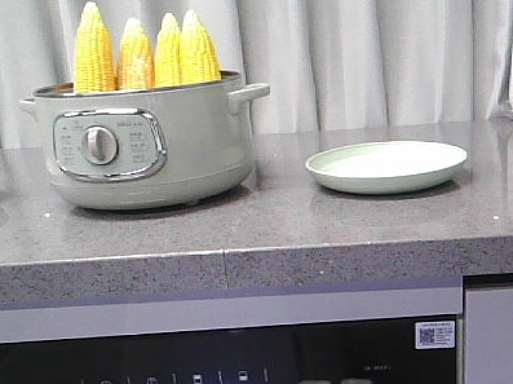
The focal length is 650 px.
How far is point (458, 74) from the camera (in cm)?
115.8
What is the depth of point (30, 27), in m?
1.146
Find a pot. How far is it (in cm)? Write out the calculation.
Location: (160, 146)
Edge pixels: (42, 150), (251, 134)
Span in pixels = sqrt((251 - 42)^2 + (150 - 134)^2) = 210 px
Actual span: about 23.2 cm
Depth = focal length * actual span / span in pixels = 650 * 23.2 / 210 = 71.8 cm
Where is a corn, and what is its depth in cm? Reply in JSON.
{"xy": [94, 45], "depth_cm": 78.9}
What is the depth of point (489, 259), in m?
0.601
